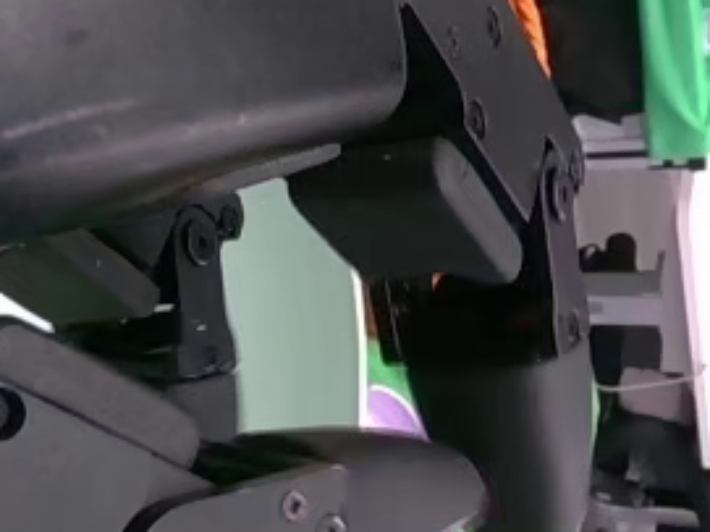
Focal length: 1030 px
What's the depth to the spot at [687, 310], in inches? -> Looks like 50.5 in.
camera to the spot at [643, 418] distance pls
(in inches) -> Looks like 79.0 in.
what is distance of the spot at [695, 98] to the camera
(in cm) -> It's roughly 103.2 cm from the lens.
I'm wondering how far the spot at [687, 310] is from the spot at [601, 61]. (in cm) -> It comes to 40.0 cm.
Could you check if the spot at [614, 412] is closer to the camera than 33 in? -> no
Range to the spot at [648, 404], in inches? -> Looks like 78.4 in.
